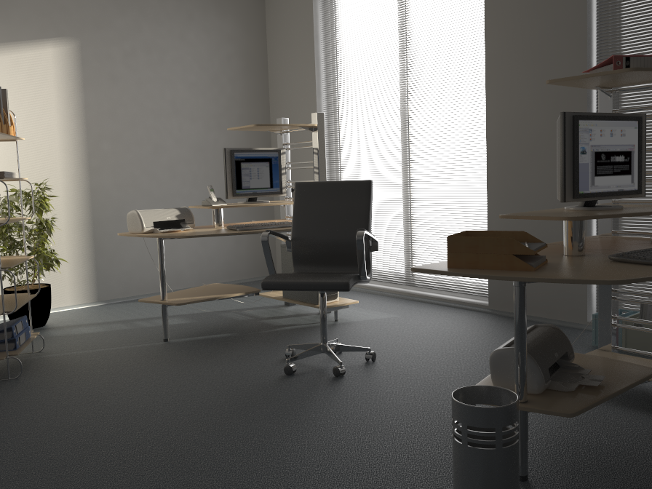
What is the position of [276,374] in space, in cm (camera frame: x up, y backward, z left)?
(-71, -357, 27)

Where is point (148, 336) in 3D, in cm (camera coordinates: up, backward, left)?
(-64, -457, 125)

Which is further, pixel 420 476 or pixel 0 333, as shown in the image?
pixel 0 333

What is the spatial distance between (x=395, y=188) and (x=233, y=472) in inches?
142

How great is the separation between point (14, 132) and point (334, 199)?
80.1 inches

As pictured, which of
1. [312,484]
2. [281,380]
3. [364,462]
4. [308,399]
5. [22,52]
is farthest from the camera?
[22,52]

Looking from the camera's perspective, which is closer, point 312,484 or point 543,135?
point 312,484

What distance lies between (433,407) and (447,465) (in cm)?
59

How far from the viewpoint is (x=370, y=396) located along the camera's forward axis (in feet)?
10.3

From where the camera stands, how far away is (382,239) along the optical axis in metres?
5.82

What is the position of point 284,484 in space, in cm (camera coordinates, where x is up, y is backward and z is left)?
(-85, -230, 14)

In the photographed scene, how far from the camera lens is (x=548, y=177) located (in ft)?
14.4

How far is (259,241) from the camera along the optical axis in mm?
6886

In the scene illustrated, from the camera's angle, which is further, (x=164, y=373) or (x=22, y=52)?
(x=22, y=52)

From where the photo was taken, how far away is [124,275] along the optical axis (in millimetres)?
5972

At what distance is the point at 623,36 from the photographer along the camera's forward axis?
13.0ft

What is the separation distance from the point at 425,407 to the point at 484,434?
3.40 ft

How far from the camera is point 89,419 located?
119 inches

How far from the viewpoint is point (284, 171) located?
16.5 feet

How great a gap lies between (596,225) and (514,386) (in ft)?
7.81

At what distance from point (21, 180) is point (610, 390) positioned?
142 inches

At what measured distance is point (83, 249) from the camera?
18.8 feet

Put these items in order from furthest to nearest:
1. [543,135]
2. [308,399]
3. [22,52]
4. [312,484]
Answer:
[22,52] → [543,135] → [308,399] → [312,484]
